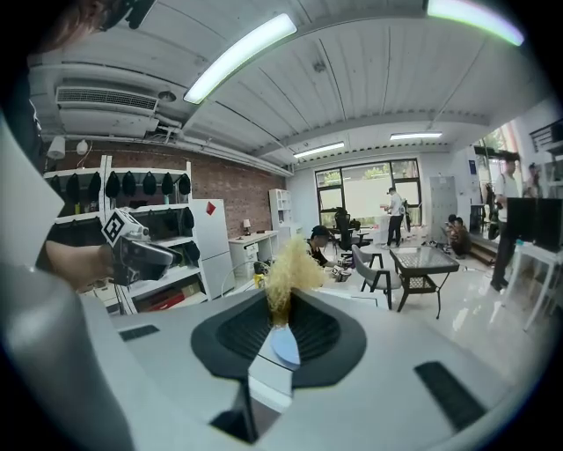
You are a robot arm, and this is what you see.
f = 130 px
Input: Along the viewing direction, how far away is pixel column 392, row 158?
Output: 3.18 meters
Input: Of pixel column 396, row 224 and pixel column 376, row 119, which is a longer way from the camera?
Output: pixel column 396, row 224
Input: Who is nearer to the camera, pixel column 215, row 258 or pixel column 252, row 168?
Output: pixel column 215, row 258
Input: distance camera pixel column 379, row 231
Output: 3.34 meters
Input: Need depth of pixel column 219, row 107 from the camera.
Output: 1.52 meters
